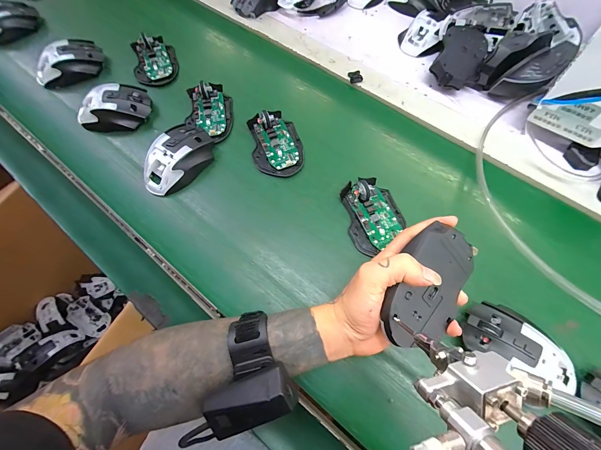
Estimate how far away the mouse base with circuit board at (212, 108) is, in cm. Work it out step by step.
Opposite edges: (214, 83), (214, 143)
Physical size ~ 9.4 cm
Size in the image = 143 - 83 = 60 px
Focal length ~ 280 px
Distance from the camera = focal length * physical size / size in the image = 280 * 9.4 / 60 = 43.9 cm
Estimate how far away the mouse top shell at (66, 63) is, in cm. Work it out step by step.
Opposite edges: (36, 71), (105, 55)
Physical size ~ 12.6 cm
Size in the image = sqrt((105 - 36)**2 + (71 - 55)**2) = 71 px
Distance from the camera = focal length * physical size / size in the image = 280 * 12.6 / 71 = 49.7 cm
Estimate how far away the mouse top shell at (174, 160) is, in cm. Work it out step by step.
Opposite edges: (177, 125), (177, 191)
Physical size ~ 9.5 cm
Size in the image = 191 - 125 = 66 px
Distance from the camera = focal length * physical size / size in the image = 280 * 9.5 / 66 = 40.3 cm
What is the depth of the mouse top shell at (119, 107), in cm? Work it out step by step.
Opposite edges: (78, 110), (152, 109)
Physical size ~ 11.6 cm
Size in the image = sqrt((152 - 78)**2 + (110 - 109)**2) = 74 px
Distance from the camera = focal length * physical size / size in the image = 280 * 11.6 / 74 = 43.9 cm
